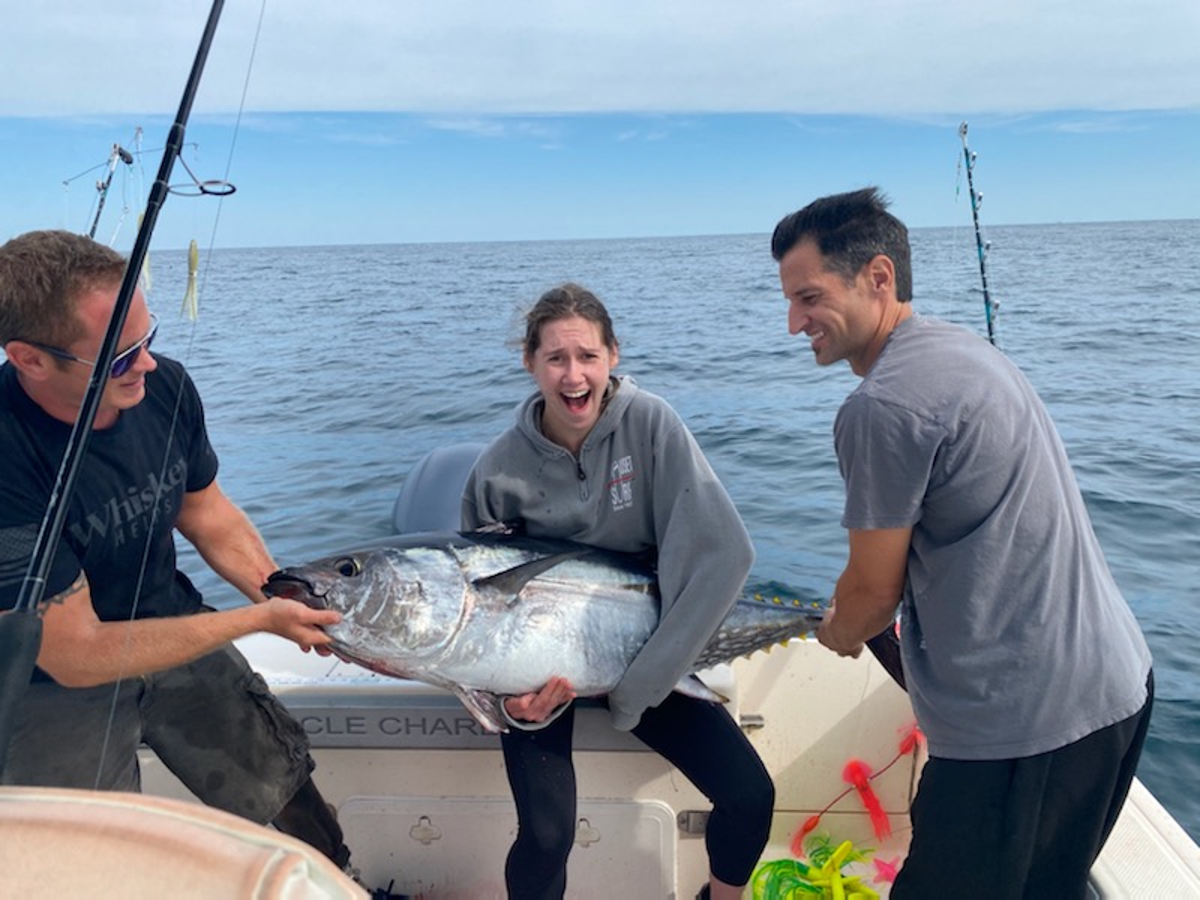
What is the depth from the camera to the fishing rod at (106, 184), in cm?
339.2
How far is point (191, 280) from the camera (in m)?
2.691
